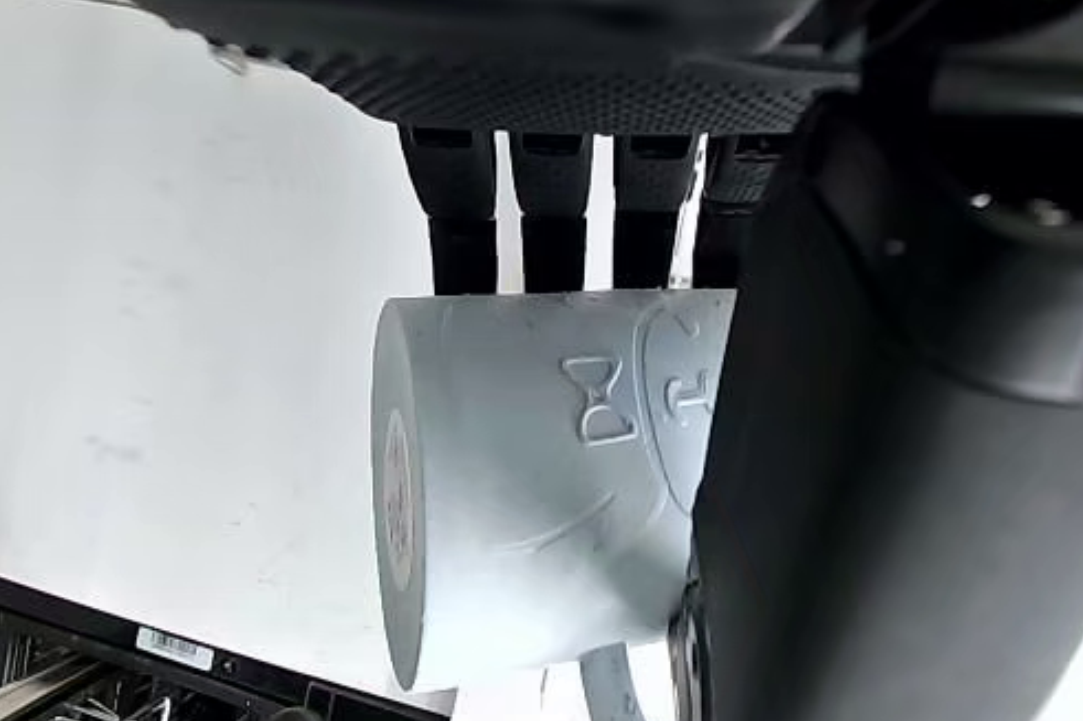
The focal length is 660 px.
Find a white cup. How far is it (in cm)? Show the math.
Location: (539, 422)
Opposite edges: (553, 296), (553, 662)
Span in pixels = 662 - 296 = 366 px
Physical span: about 6.3 cm
Depth = focal length * physical span / span in pixels = 660 * 6.3 / 366 = 11.4 cm
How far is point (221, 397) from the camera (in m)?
0.443
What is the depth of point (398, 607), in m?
0.115
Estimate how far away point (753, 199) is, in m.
0.128
